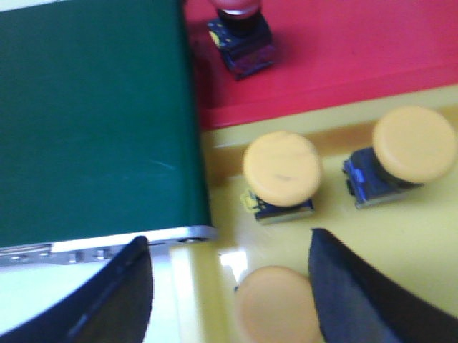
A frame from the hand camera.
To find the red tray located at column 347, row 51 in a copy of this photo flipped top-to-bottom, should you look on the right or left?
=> Right
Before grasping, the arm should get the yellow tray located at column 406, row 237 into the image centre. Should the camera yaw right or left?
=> Right
